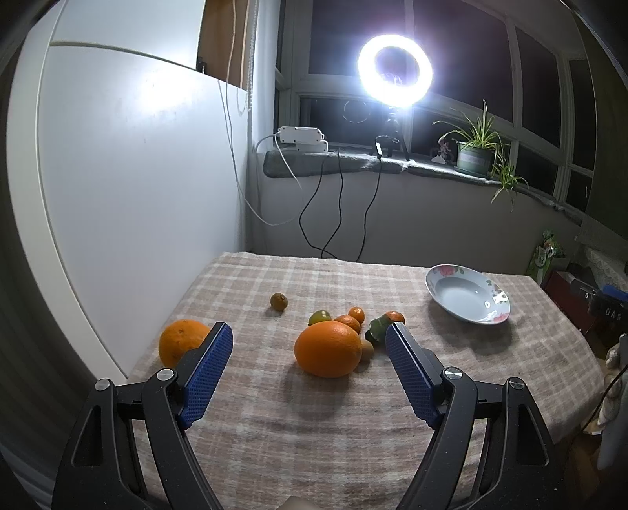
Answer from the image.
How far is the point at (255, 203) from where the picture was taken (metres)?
0.744 metres
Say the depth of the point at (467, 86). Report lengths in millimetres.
1025 millimetres
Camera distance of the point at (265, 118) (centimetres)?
75.8 centimetres
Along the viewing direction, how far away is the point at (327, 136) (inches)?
53.6 inches
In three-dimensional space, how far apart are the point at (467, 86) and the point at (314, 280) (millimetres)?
1687 millimetres
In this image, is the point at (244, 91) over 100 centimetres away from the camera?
no
